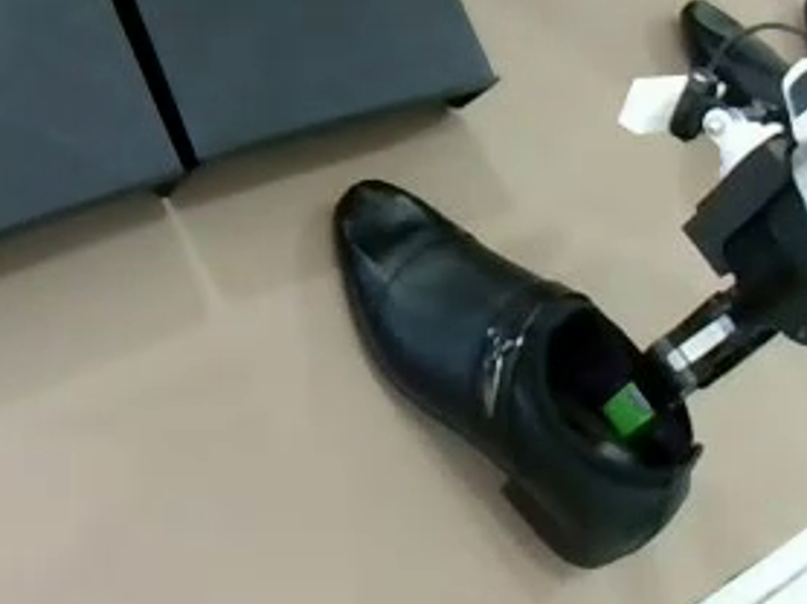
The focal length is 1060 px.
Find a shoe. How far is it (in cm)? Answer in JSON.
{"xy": [486, 344], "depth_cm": 53.5}
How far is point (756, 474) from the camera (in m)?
0.660
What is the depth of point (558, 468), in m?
0.523
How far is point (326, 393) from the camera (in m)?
0.601
